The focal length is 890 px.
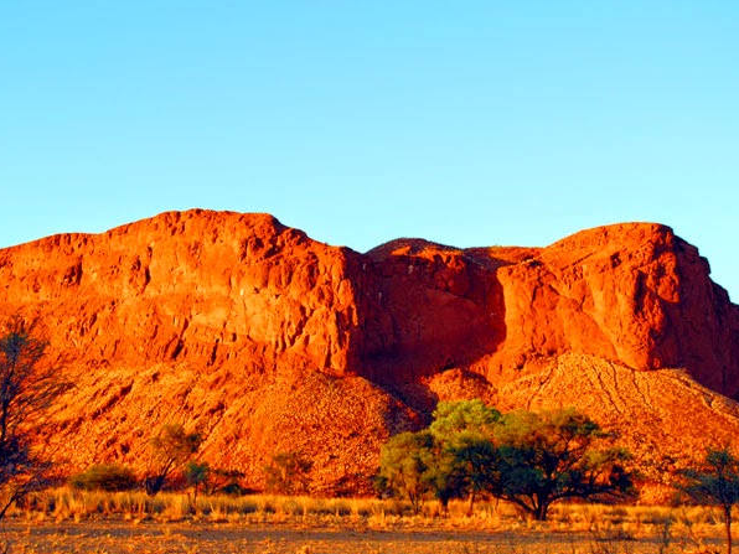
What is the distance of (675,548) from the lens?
22.6 meters

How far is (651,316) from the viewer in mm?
64208

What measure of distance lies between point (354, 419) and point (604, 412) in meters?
16.0

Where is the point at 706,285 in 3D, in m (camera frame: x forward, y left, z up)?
(69.51, -25.78, -0.67)

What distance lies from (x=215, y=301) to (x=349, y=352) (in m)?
13.2

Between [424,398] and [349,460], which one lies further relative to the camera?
[424,398]

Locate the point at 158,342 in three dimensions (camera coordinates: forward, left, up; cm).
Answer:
(7121, 1714, -533)

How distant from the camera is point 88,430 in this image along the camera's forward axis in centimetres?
6262

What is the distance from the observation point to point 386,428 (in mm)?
56591

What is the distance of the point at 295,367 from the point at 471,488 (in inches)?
1134

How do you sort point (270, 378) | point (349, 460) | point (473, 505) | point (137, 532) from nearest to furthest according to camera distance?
1. point (137, 532)
2. point (473, 505)
3. point (349, 460)
4. point (270, 378)

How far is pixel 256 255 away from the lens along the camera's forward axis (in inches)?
2766

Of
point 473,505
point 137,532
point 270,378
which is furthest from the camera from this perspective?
point 270,378

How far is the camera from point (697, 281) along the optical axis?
6846 centimetres

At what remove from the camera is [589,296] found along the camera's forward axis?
68.0m

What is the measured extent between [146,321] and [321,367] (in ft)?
58.0

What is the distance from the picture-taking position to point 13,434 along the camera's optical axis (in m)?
14.6

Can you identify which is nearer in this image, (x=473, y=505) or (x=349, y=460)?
(x=473, y=505)

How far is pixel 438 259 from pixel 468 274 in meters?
2.71

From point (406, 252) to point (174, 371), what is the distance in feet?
72.2

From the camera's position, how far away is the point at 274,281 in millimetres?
68465

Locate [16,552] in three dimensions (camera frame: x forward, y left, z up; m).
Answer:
(17.24, 6.99, -5.46)
